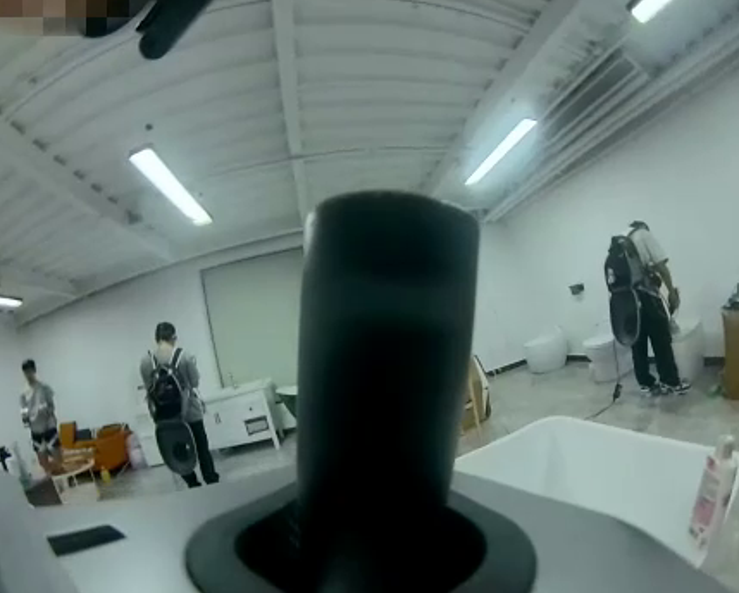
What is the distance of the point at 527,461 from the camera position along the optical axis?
783 millimetres

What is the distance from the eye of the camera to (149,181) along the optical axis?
2011mm

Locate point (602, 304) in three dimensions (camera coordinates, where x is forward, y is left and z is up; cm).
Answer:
(271.5, -299.8, -0.4)

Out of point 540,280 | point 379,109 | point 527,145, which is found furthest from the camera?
point 540,280

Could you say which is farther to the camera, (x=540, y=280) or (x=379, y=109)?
(x=540, y=280)

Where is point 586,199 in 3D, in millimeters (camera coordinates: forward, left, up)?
(2712, -2730, 1328)

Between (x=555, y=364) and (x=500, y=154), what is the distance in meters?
2.808

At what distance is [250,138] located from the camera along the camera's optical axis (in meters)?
2.069

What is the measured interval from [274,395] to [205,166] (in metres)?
2.841

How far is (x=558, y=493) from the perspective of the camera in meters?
0.674

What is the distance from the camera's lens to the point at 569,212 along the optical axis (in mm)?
3012

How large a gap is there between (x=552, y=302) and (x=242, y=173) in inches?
175.81

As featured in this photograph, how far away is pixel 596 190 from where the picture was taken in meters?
2.541

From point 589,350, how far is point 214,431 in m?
4.523

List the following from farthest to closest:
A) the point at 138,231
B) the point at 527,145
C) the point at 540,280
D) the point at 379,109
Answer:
the point at 540,280 → the point at 527,145 → the point at 138,231 → the point at 379,109

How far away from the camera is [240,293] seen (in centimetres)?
362.3

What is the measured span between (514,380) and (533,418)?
1.391 m

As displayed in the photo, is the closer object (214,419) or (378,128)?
(378,128)

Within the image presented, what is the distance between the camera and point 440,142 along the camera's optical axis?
2711mm

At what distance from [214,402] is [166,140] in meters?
2.798

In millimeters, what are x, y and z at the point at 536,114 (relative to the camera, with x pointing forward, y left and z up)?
(2263, -1742, 1993)

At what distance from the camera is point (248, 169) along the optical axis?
7.330ft

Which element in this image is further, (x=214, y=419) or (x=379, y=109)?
(x=214, y=419)
